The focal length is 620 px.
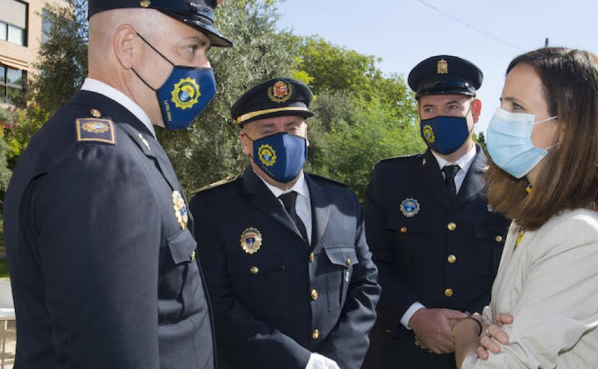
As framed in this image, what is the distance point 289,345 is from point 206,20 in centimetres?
149

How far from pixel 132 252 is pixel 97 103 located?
546mm

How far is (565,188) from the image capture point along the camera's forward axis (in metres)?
1.93

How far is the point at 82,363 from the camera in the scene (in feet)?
4.98

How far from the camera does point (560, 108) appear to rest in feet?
6.55

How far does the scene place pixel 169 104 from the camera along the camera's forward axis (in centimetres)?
204

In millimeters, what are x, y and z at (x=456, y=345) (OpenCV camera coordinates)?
(550, 560, 2164)

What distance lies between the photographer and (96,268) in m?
1.52

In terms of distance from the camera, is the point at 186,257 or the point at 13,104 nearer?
the point at 186,257

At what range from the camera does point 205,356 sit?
79.1 inches

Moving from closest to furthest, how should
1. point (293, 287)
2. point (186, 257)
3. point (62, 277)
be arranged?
point (62, 277) < point (186, 257) < point (293, 287)

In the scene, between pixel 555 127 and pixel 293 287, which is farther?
pixel 293 287

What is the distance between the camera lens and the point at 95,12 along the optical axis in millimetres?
2035

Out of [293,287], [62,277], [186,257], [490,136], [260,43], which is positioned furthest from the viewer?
[260,43]

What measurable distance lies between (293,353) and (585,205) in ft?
4.74

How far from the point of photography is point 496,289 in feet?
7.48

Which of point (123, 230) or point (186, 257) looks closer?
point (123, 230)

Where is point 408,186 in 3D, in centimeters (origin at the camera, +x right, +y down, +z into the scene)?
(64, 1, 366)

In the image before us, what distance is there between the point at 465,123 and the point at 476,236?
26.1 inches

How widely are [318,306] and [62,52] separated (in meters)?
10.5

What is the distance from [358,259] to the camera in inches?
131

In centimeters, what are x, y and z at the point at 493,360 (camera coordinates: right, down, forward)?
(58, 53, 185)

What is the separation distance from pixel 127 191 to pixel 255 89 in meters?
1.87
